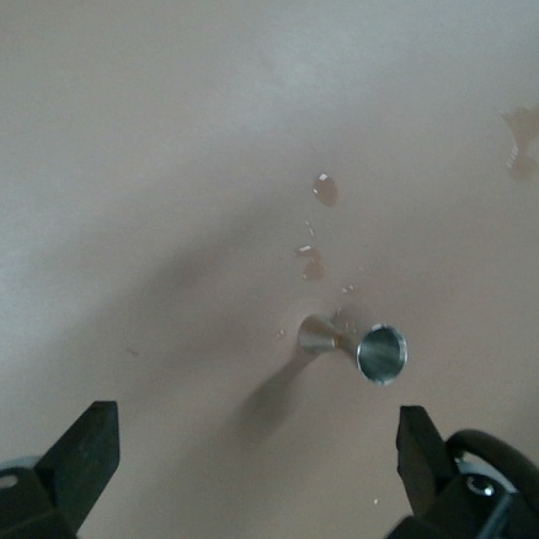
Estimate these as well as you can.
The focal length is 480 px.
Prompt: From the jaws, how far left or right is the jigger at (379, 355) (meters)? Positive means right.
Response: +0.085

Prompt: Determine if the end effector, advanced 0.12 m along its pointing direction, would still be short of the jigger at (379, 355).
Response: Yes.

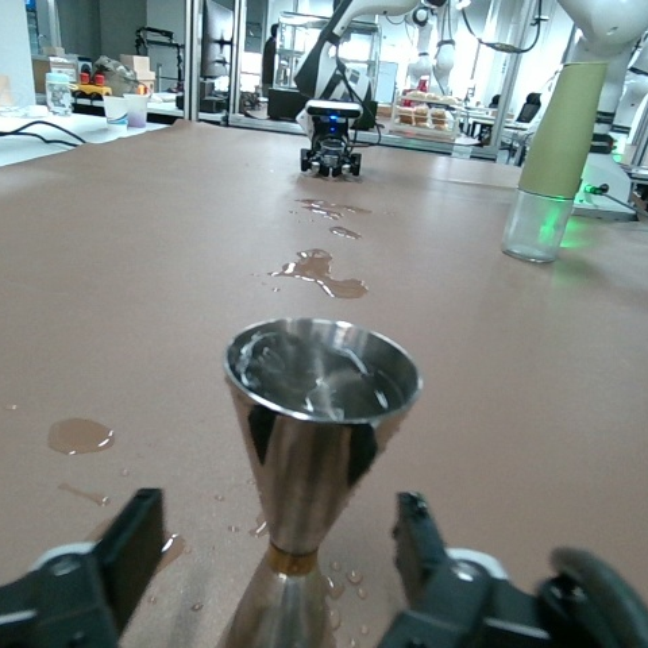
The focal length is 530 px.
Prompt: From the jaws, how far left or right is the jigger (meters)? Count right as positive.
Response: +0.014

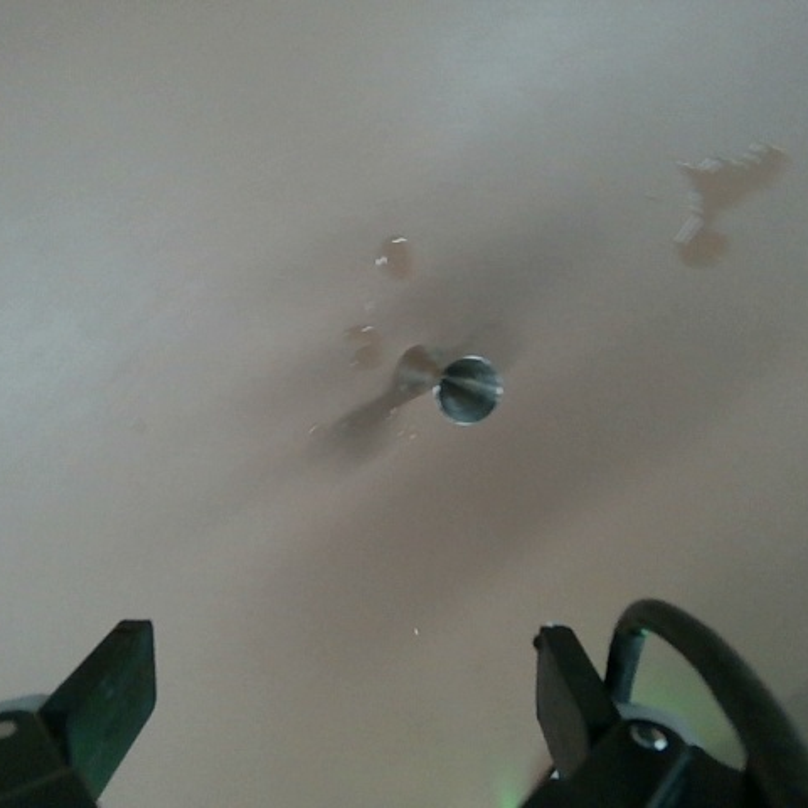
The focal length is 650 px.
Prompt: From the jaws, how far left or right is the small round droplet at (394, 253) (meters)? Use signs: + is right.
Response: +0.016

